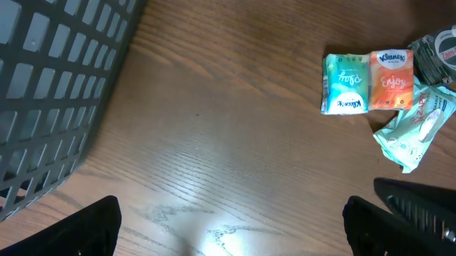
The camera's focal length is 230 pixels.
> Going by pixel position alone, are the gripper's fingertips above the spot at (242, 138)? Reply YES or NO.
NO.
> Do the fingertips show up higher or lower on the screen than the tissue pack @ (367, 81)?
In the camera image, the fingertips appear lower than the tissue pack @ (367, 81).
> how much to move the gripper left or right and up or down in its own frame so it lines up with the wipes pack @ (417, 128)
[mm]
The gripper should go 230 mm right and 51 mm down.
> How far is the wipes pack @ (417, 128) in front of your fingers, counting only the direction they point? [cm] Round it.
Approx. 18 cm.
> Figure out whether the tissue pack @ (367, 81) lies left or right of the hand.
That's right.
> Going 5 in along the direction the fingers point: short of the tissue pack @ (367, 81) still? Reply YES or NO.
YES
